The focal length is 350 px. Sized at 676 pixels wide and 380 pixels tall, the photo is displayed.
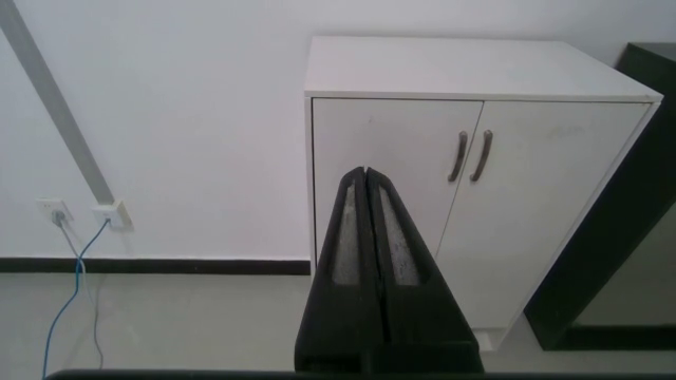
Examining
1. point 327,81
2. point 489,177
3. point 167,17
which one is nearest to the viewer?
point 327,81

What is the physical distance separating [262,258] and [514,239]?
2.293 feet

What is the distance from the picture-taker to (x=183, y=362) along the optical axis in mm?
892

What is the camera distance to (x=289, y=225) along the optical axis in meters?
0.968

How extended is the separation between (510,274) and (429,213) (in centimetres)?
25.8

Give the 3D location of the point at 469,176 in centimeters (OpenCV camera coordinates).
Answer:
(20.3, -2.8, 53.7)

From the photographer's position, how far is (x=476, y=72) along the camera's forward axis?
0.505m

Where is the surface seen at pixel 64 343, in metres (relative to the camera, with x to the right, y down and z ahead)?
(-0.732, 0.398, 0.931)

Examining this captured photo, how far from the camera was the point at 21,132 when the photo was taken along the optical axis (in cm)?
77.1

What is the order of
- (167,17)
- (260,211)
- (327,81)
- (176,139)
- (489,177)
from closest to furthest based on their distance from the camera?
(327,81) < (489,177) < (167,17) < (176,139) < (260,211)

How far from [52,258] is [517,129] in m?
1.272

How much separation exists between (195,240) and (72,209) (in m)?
0.322

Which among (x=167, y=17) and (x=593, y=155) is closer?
(x=593, y=155)

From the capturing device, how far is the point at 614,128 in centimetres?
48.9

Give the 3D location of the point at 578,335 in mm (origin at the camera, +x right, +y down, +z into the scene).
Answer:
(632, 367, 909)

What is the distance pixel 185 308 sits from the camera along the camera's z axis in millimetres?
1005

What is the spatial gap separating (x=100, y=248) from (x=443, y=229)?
3.193 feet

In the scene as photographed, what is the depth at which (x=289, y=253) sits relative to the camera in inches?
41.09

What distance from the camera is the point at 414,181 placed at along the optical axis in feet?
1.766

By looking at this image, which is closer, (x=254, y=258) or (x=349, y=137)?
(x=349, y=137)

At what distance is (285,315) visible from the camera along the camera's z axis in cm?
99.8

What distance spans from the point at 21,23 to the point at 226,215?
0.552 m

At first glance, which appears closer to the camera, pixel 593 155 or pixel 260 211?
pixel 593 155
